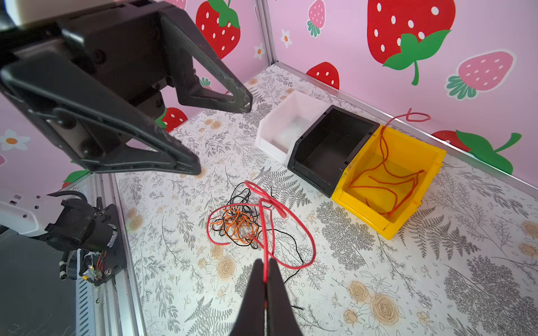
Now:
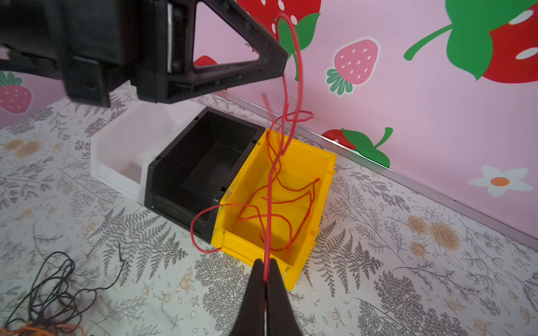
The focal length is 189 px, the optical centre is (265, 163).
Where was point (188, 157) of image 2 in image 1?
[315, 140]
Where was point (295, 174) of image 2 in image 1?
[400, 164]
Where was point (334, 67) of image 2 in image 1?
[457, 74]
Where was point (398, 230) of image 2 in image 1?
[506, 229]
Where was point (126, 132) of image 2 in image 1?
[275, 119]
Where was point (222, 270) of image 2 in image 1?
[334, 217]
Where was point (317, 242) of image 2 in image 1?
[414, 217]
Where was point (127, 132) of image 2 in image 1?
[275, 119]
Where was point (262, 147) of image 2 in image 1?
[376, 138]
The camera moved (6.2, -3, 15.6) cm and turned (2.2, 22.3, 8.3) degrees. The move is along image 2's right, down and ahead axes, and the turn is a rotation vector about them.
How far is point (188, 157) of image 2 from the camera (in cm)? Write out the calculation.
Match in image 1: (315, 140)
Lens distortion: small
With the camera's turn undone = (315, 140) rotated by (-2.2, -22.3, -8.3) degrees = (237, 146)
Disparity in x = 237 - 188 = 49 px
Pixels from centre = 237 - 265 = -28 px
Depth = (focal length * move right - pixels from centre * move ahead) / disparity = (189 * 6.2 - (-28) * 15.6) / 49 = (1171.8 - (-436.8)) / 49 = 1608.6 / 49 = 32.8 cm
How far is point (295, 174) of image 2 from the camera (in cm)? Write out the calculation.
Match in image 1: (400, 164)
Lens distortion: small
With the camera's turn undone = (400, 164) rotated by (-2.2, -22.3, -8.3) degrees = (309, 159)
Disparity in y = 159 - 174 = -15 px
Pixels from centre = 159 - 163 = -4 px
Depth = (focal length * move down - pixels from centre * move ahead) / disparity = (189 * (-3) - (-4) * 15.6) / (-15) = (-567 - (-62.4)) / (-15) = -504.6 / (-15) = 33.6 cm
